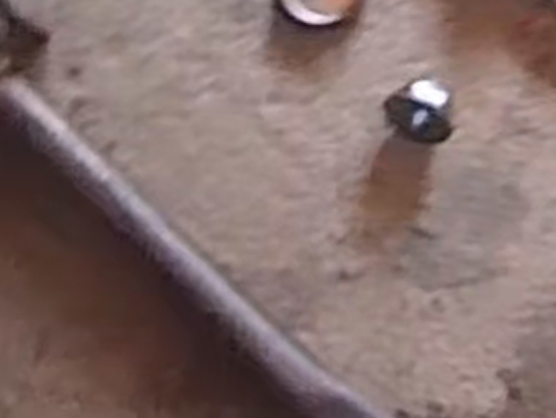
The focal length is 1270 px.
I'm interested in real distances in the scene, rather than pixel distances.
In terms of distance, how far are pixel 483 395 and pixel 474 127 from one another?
148 mm

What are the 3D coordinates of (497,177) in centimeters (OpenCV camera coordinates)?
(12.1, -1.7, 70.0)

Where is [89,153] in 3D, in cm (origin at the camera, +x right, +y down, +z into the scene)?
(-10.4, -3.1, 70.0)

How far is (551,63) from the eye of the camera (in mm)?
691

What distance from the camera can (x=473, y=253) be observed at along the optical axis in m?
0.704

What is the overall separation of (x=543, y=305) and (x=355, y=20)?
190 mm

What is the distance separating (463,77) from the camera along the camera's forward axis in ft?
2.282

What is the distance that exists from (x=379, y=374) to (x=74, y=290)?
0.178 meters

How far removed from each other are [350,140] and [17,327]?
21.8 centimetres

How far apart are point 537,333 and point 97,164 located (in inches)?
10.21

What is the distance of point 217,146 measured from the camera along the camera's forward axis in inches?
28.56

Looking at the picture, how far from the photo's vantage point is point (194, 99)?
2.380ft

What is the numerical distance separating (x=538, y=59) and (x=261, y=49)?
15.5 centimetres

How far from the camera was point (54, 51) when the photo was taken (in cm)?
73.0

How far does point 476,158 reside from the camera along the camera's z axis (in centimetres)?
69.9

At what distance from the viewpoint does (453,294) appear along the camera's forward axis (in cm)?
70.6

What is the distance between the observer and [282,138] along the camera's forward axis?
0.720 meters

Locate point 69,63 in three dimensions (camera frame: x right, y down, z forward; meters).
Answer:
(-0.120, -0.084, 0.730)
